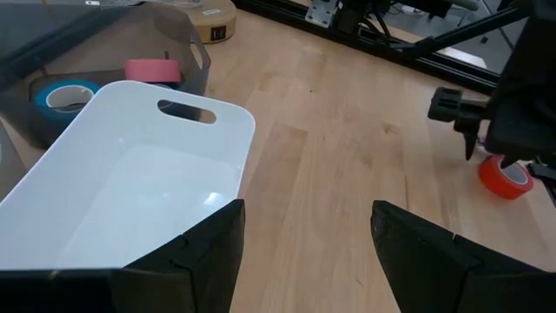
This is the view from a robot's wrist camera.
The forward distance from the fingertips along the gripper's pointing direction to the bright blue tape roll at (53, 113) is 17.8 cm.
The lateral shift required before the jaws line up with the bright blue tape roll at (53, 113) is 23.6 cm to the left.
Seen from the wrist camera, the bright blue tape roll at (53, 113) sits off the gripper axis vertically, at 0.4 cm up.
